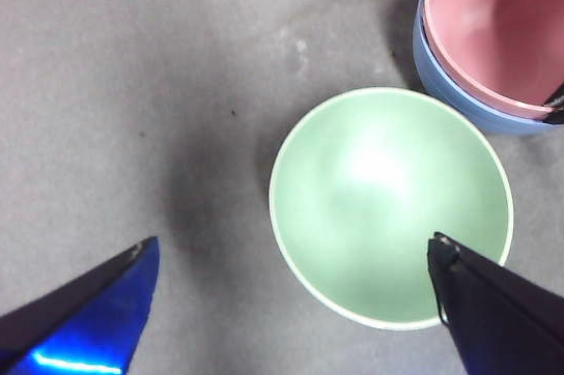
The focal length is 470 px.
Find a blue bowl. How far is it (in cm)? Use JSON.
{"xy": [440, 86], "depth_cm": 32.5}
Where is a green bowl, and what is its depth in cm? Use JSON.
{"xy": [383, 169], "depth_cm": 36.7}
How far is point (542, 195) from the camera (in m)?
0.374
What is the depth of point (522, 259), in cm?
35.7
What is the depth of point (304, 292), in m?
0.347
